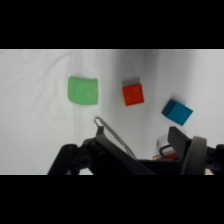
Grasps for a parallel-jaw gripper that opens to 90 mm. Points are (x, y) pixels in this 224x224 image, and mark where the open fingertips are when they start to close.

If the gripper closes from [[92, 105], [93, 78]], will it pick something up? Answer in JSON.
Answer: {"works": true}

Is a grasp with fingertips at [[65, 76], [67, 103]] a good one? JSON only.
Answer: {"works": false, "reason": "slips"}

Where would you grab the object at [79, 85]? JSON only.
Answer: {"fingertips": [[83, 105], [84, 78]]}

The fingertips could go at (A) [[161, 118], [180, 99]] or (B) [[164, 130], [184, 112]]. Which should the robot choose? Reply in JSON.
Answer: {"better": "A", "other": "finger_hits_object"}

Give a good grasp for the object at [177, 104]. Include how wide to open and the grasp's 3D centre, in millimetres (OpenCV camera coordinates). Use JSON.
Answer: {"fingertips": [[167, 121], [183, 101]], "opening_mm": 80, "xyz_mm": [205, -5, 394]}

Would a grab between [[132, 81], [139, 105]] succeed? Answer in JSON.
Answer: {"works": true}

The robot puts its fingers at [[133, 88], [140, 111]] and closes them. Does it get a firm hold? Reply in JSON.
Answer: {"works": false, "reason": "finger_hits_object"}

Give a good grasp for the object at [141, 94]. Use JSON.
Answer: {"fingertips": [[120, 97], [144, 91]]}

